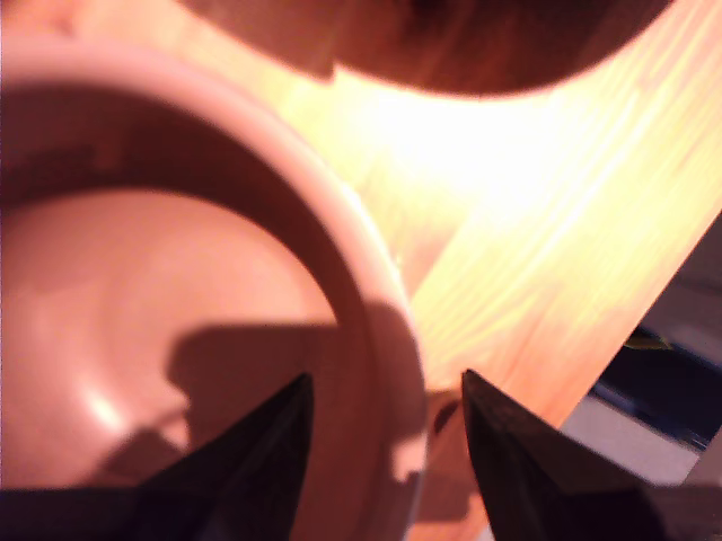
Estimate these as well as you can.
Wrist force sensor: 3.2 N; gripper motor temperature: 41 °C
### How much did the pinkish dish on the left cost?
The photo can't show that.

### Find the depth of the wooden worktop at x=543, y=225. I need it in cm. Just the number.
22.7

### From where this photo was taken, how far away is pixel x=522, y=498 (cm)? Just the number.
9.1

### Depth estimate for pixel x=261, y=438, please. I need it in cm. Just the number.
9.6

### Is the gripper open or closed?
The gripper is open, with a gap between its two fingers.

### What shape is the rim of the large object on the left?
The part of its rim in view is curved, like part of a circle.

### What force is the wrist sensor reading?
3.2 N

